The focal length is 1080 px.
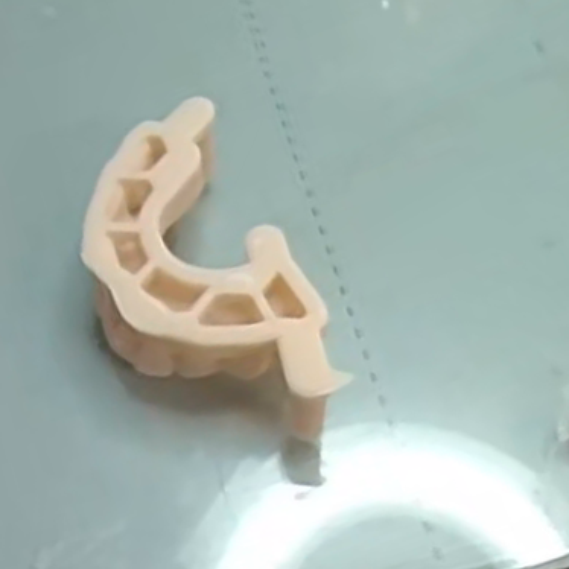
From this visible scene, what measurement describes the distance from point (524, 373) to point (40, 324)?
0.08 m

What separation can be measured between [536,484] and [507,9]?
97 millimetres

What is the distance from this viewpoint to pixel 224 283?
0.504ft

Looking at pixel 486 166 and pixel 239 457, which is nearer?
pixel 239 457

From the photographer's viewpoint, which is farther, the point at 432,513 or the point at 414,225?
the point at 414,225

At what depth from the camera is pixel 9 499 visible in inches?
6.20

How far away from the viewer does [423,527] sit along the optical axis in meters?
0.15

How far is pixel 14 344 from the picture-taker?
17.1 centimetres

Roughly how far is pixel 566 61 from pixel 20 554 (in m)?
0.13

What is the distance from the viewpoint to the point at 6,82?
20.2 cm

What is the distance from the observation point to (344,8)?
21.3 cm

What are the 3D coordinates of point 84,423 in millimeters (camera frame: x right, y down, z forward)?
(-30, 21, 163)

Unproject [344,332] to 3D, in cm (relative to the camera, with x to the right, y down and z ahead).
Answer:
(0.9, 0.8, 17.3)

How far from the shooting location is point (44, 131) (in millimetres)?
196

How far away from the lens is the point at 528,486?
0.16m

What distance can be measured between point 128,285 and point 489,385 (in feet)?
0.19

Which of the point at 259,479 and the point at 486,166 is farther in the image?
the point at 486,166

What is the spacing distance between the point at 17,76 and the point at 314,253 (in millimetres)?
69

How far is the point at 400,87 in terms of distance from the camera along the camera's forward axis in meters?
0.20

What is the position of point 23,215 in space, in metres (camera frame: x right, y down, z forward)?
(-0.045, -0.012, 0.185)

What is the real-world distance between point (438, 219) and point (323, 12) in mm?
54
